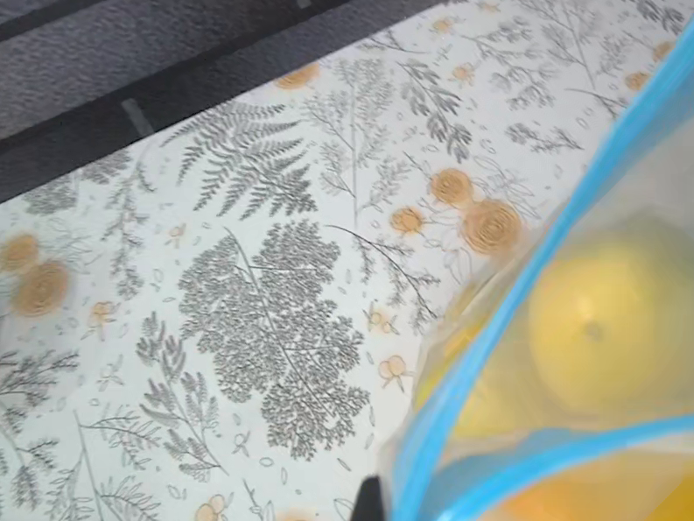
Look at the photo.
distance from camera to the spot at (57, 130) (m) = 0.487
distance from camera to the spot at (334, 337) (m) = 0.363
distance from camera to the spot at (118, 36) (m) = 0.448
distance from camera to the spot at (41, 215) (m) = 0.454
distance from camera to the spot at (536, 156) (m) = 0.398
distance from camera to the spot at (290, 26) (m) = 0.505
